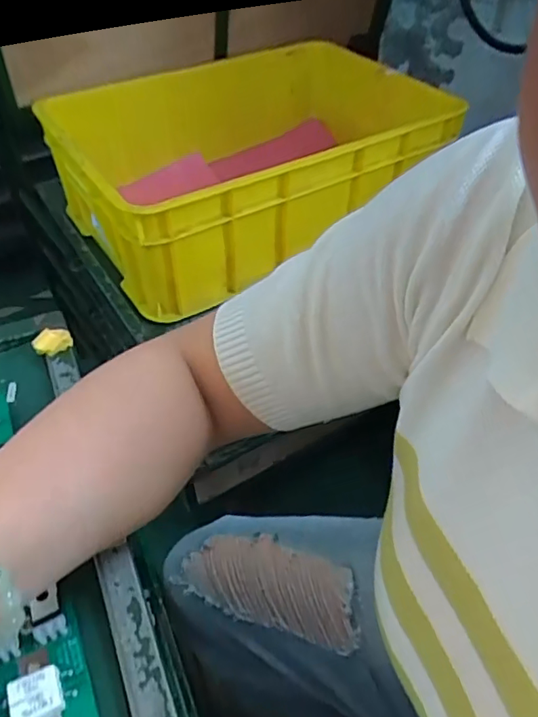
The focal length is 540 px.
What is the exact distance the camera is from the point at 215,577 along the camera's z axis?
1.974 ft

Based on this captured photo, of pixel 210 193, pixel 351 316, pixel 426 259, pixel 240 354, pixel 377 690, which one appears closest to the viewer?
pixel 426 259

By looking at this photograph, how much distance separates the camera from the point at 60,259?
1012 millimetres

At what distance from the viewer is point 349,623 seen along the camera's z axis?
54.5 cm

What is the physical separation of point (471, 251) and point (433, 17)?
179.1cm

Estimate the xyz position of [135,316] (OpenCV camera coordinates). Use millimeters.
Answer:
(-199, -62, 807)

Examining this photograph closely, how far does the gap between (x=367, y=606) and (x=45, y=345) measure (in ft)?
1.31

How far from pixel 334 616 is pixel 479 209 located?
45.1 centimetres

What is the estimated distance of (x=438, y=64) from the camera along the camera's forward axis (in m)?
1.77

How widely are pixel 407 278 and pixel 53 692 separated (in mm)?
265

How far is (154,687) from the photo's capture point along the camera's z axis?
262mm

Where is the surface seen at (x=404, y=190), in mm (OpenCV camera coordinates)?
(73, -90, 289)

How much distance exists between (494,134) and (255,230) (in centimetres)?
55.7

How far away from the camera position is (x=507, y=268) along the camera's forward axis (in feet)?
0.81

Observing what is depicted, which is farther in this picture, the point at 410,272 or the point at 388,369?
the point at 388,369

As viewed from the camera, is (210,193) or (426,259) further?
(210,193)

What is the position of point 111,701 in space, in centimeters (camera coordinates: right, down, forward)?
(-7.8, 17.1, 26.9)

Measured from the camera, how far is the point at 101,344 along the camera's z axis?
1.17m

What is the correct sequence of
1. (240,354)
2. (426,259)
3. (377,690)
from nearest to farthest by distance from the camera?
(426,259)
(240,354)
(377,690)

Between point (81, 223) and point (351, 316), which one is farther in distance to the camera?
point (81, 223)

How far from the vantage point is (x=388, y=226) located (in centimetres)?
28.3

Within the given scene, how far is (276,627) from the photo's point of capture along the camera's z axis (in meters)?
0.57

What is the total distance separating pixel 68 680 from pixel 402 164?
82.3 centimetres
